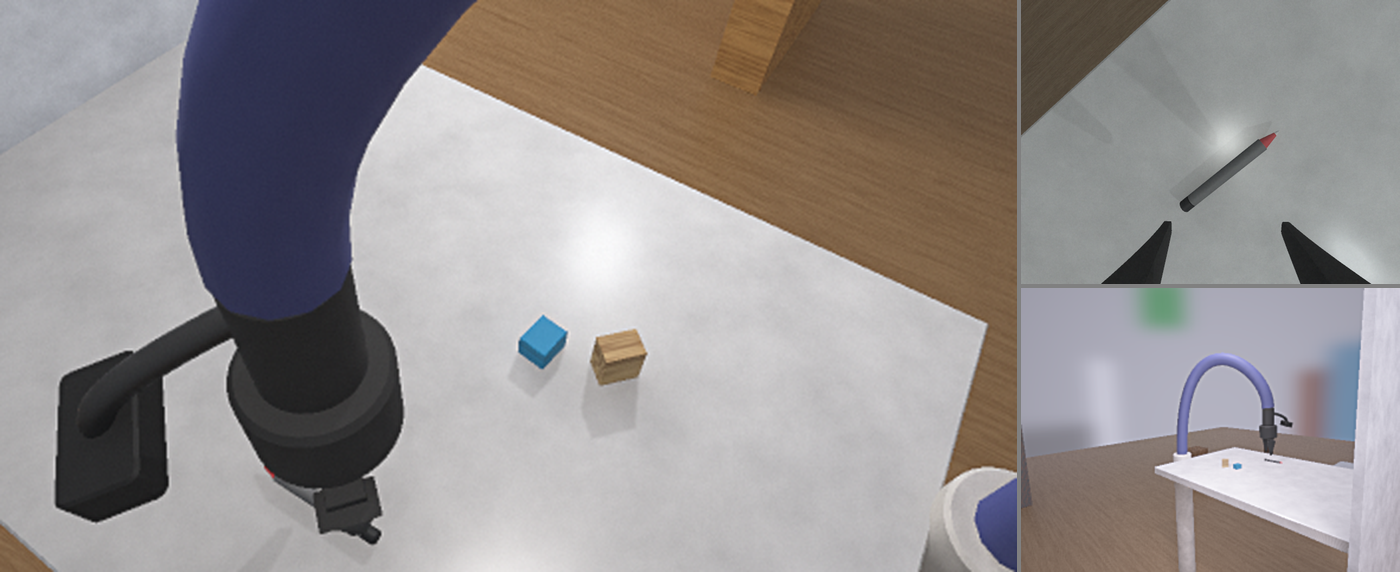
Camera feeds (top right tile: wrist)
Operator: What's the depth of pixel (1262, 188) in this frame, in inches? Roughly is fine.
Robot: Around 7 inches.
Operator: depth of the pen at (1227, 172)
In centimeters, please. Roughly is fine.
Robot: Looks like 16 centimeters.
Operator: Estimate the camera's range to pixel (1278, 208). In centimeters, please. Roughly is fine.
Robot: About 17 centimeters.
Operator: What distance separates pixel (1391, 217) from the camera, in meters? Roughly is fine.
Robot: Close to 0.17 meters.
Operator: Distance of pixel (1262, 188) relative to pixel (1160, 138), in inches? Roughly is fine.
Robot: The distance is about 4 inches.
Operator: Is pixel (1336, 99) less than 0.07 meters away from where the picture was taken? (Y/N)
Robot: N.
